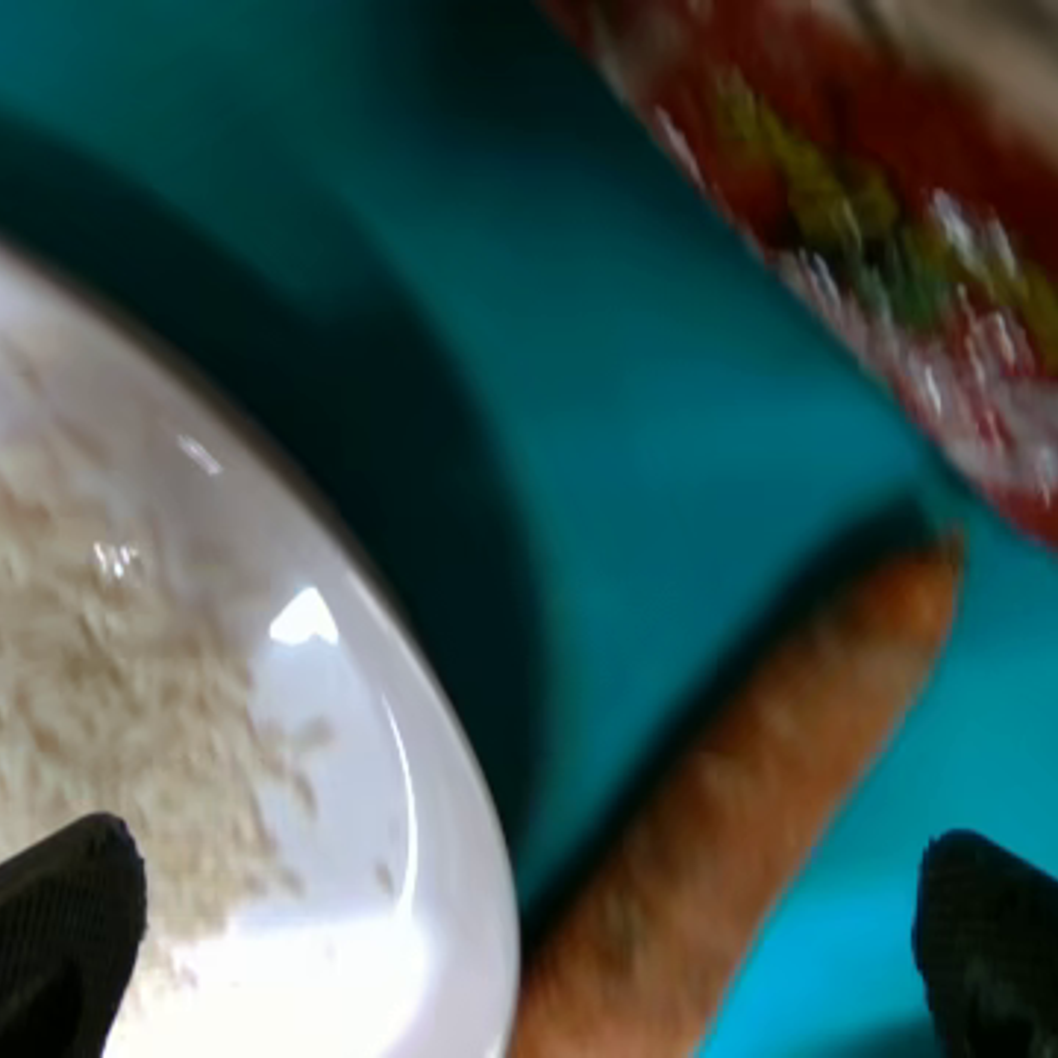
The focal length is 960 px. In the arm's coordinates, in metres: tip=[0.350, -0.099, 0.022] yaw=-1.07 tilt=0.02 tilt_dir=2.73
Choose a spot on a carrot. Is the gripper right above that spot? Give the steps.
Carrot: pixel (630, 974)
Going straight down, the gripper lands at: (527, 714)
Error right in the image ≈ 0.013 m
Error up in the image ≈ -0.026 m
Image right, in the arm's axes = (cos(yaw), sin(yaw)) = (cos(-1.07), sin(-1.07)) = (0.480, -0.877)
Image up, in the arm's axes = (-sin(yaw), cos(yaw)) = (0.877, 0.480)
Move = error right × image right + error up × image up = 0.013 × (0.480, -0.877) + (-0.026) × (0.877, 0.480) = (-0.017, -0.024) m
Target = tip + move = (0.350, -0.099) + (-0.017, -0.024) = (0.333, -0.123) m
Distance to move = √((-0.017)² + (-0.024)²) = 0.029 m
Lined up (within 0.02 m)? 0.029 ≥ 0.02, so no
